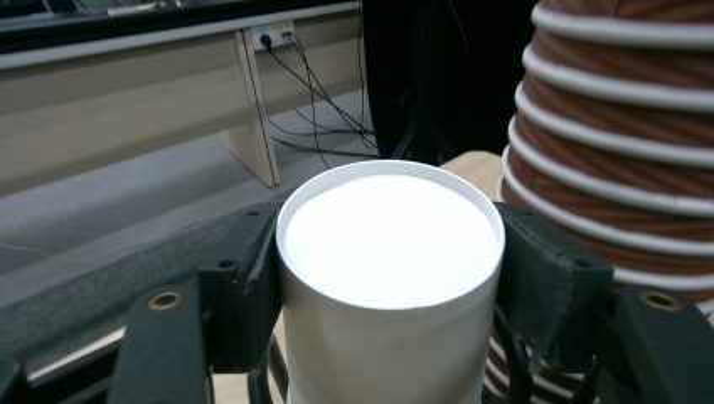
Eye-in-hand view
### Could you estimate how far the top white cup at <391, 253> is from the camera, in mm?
Approx. 86 mm.

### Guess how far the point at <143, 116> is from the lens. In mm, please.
Approx. 1249 mm.

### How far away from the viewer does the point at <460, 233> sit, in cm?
Approx. 9.0 cm.

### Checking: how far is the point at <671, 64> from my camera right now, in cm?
Approx. 8.9 cm.

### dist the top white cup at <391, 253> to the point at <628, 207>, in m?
Approx. 0.077 m.

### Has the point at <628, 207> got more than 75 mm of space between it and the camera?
Yep.

